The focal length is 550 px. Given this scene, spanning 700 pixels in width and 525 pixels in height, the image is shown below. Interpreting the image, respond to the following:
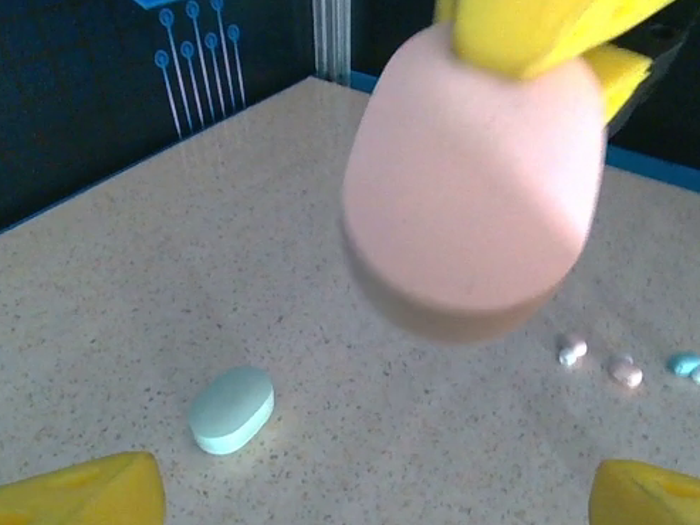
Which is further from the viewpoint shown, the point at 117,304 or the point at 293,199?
the point at 293,199

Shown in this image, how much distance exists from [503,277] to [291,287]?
1.275 ft

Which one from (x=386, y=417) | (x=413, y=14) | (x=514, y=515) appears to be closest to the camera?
(x=514, y=515)

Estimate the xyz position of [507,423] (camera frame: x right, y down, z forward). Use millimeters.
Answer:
(104, 106, 356)

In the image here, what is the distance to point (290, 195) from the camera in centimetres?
57.0

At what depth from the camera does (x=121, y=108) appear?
0.61 metres

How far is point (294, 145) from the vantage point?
2.133 feet

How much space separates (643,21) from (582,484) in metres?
0.27

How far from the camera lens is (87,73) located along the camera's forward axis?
0.56 meters

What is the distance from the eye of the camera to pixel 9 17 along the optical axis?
1.609ft

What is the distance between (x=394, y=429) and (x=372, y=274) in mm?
290

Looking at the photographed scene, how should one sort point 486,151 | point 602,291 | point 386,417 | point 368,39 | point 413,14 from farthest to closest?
point 368,39, point 413,14, point 602,291, point 386,417, point 486,151

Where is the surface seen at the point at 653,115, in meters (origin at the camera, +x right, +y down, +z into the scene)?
(0.346, -0.167, 0.621)

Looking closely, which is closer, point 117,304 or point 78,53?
point 117,304

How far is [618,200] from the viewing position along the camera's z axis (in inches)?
22.06

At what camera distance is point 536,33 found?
8.8cm

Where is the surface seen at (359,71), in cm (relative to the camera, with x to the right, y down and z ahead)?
(1.5, -28.6, 84.3)

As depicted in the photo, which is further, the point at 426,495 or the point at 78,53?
the point at 78,53

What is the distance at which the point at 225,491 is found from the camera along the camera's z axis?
1.058ft

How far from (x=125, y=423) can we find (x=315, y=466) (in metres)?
0.13

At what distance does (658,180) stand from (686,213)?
63 mm

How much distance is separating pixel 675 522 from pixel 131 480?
0.07 meters

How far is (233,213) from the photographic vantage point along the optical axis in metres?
0.55
